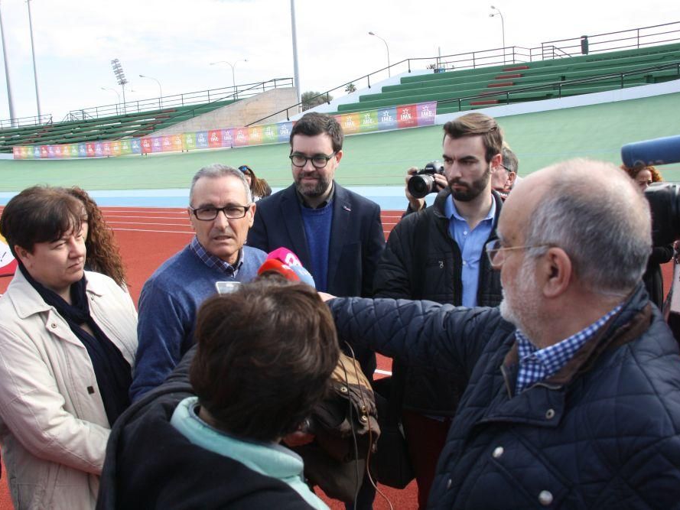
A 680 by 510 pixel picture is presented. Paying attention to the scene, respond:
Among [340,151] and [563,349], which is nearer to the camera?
[563,349]

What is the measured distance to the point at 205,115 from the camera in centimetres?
3061

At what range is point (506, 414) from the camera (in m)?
1.21

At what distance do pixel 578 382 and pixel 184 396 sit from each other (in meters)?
0.84

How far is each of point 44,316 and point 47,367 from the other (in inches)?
6.8

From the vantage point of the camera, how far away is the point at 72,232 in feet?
6.69

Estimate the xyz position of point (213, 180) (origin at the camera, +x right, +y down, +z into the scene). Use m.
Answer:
(-0.45, -0.27, 2.08)

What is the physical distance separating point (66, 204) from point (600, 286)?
68.3 inches

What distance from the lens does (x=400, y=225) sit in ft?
8.19

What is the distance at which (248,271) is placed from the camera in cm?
219

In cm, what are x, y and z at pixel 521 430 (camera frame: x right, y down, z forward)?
(37, 35, 119)

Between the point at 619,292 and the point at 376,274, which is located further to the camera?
the point at 376,274

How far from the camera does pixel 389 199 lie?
45.4 ft

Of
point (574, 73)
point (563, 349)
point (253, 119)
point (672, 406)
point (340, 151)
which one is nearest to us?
point (672, 406)

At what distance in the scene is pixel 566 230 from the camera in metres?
1.17

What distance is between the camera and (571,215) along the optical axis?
3.82 ft

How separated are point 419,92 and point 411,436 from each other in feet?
78.7

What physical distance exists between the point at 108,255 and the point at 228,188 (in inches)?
48.4

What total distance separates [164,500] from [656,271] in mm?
2616

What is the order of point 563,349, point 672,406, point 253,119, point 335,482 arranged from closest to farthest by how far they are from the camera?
point 672,406 → point 563,349 → point 335,482 → point 253,119

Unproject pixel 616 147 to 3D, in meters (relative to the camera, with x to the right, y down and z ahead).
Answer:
(6.62, -2.57, 14.09)

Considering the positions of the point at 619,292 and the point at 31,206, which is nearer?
the point at 619,292

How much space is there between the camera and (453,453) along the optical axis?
1339mm
